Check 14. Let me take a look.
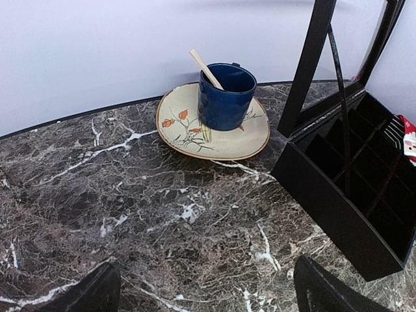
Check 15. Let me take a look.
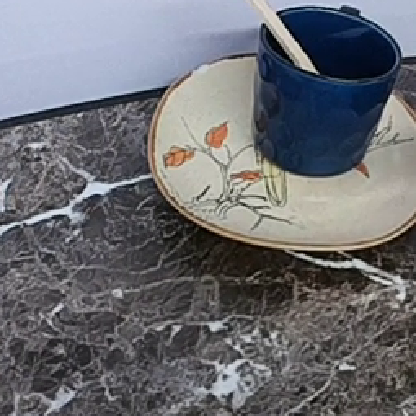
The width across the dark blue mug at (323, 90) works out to eight centimetres.
